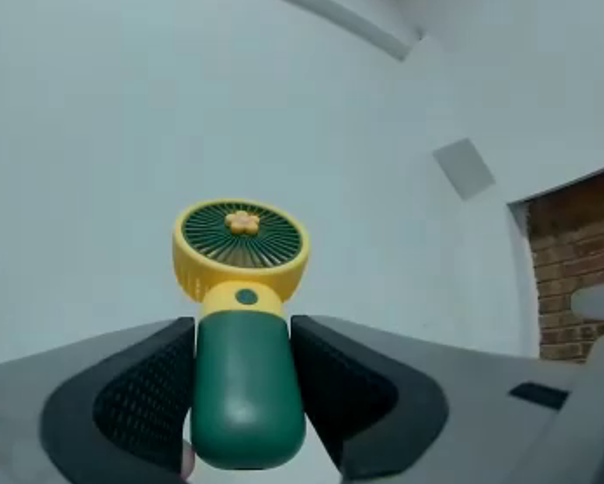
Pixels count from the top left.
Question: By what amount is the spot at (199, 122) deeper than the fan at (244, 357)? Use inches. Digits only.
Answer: 13.4

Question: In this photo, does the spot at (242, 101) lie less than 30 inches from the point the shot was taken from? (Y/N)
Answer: Y.

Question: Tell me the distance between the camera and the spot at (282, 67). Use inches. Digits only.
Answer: 22.7

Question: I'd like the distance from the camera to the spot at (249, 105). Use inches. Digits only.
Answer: 19.6

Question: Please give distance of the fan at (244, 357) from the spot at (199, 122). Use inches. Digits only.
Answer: 18.1

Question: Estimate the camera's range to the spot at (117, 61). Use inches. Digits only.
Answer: 13.4

